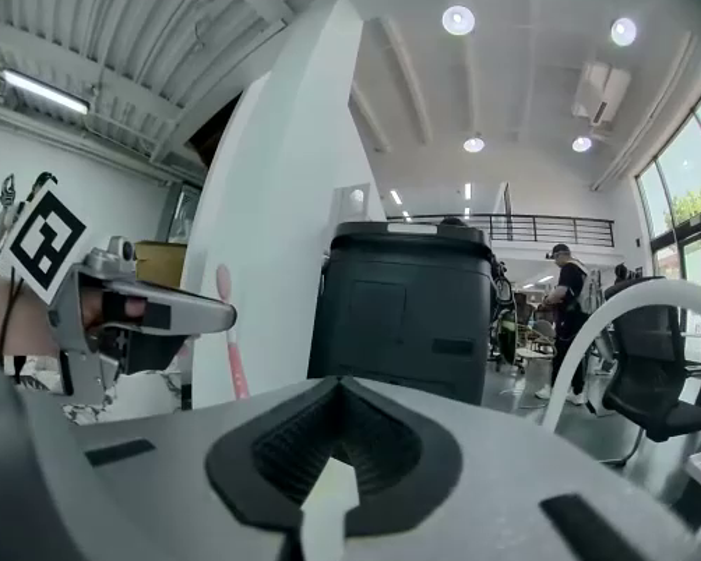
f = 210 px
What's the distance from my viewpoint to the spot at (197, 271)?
Its depth is about 100.5 cm.
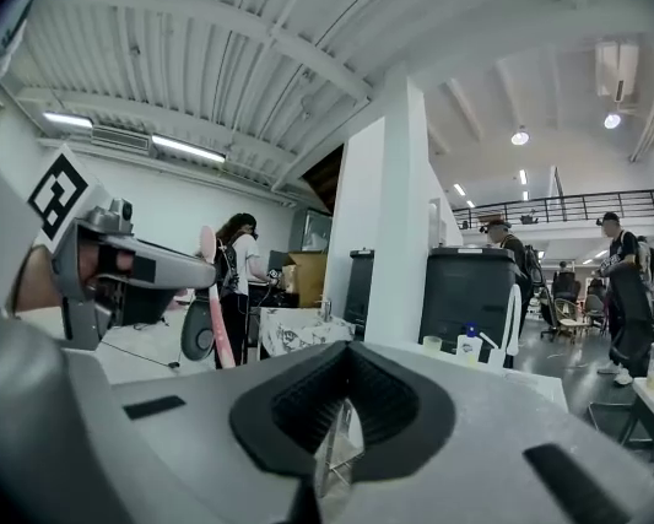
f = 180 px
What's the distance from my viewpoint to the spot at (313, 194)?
Its depth is about 324.0 cm.
